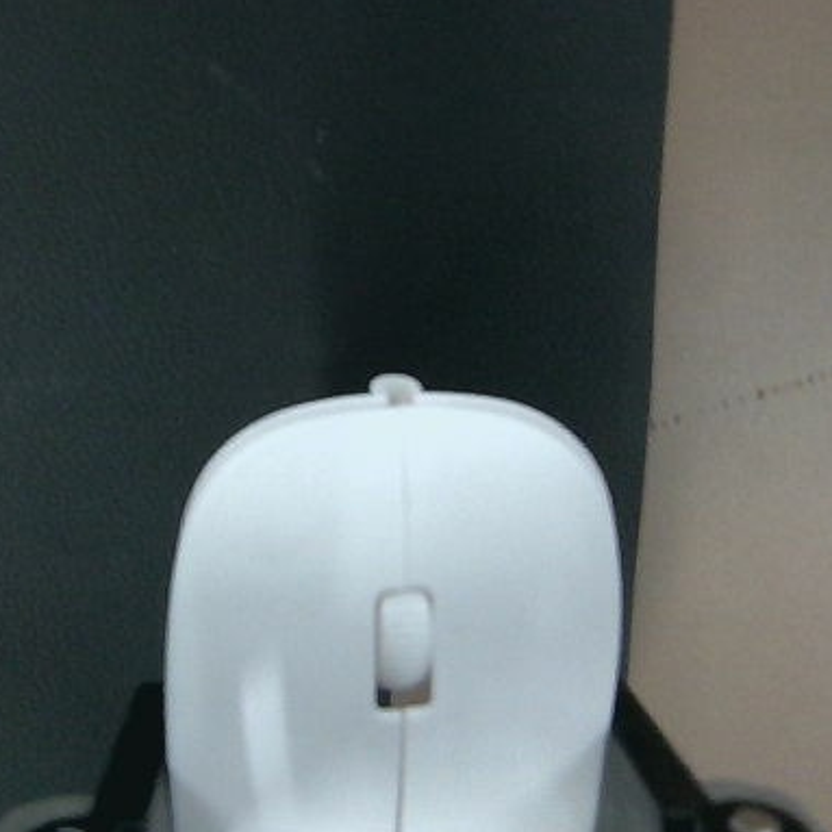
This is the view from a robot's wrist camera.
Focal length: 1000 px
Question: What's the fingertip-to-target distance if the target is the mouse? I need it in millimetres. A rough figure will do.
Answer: That's about 52 millimeters.

